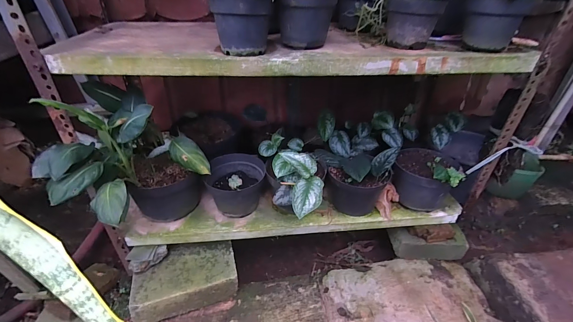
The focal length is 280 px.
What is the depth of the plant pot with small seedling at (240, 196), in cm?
78.6
